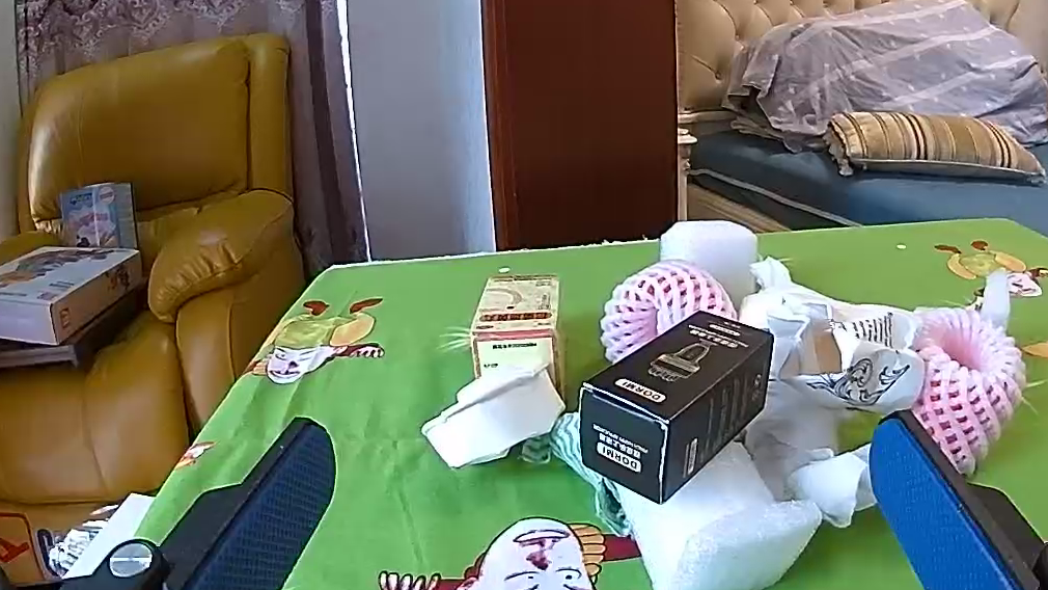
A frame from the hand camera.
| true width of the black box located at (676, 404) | 5 centimeters |
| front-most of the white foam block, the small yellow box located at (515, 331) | The white foam block |
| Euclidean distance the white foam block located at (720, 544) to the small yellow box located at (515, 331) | 19 centimeters |
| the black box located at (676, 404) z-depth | 22 centimeters |
